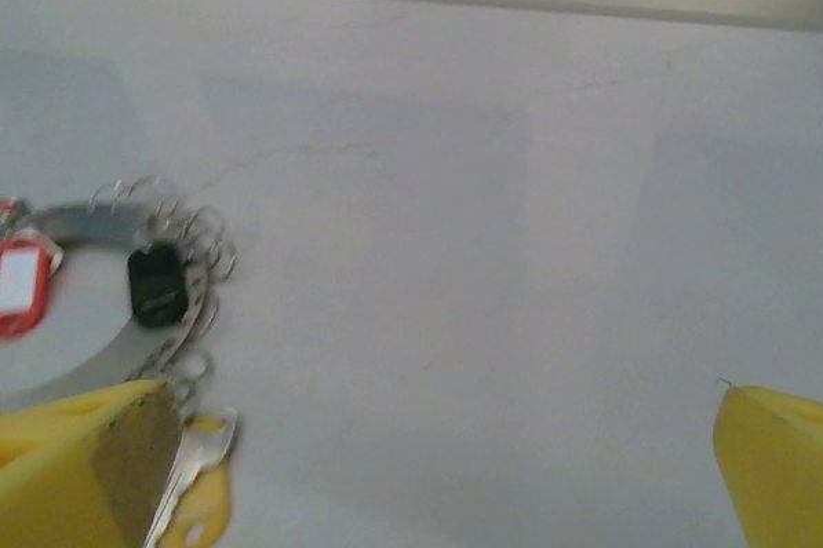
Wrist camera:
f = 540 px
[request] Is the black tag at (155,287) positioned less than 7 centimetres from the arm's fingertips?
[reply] No.
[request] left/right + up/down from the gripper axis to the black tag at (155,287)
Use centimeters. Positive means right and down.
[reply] -12.2, 5.6
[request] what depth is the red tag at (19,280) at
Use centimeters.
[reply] 24.1
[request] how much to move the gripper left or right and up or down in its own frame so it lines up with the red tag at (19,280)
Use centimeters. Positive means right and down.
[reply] -19.0, 6.1
